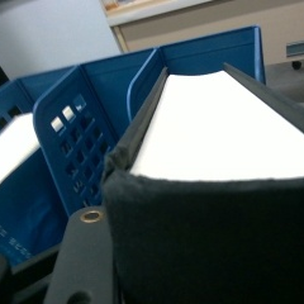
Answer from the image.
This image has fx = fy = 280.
From the viewpoint of this photo, the rack at pixel (x=80, y=138) is 0.26 m away.
Looking through the camera, the point at (x=212, y=61) is about 0.23 m away.
Of the point at (x=56, y=66) and the point at (x=124, y=19), the one farther from the camera is the point at (x=56, y=66).
